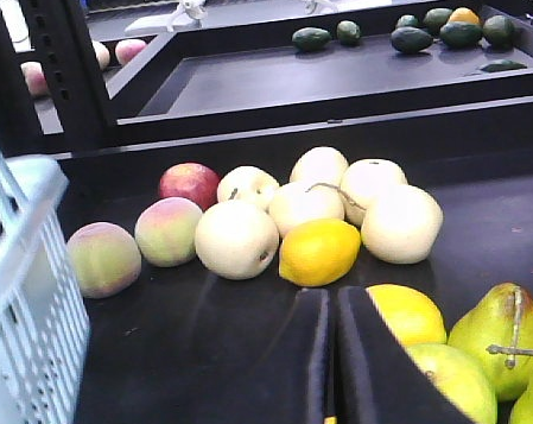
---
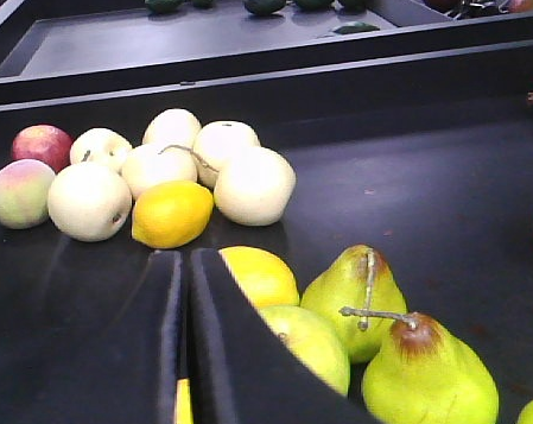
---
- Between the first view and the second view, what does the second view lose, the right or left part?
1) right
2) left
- 2)
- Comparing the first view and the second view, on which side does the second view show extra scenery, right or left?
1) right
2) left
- 1)
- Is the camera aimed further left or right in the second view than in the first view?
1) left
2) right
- 2)
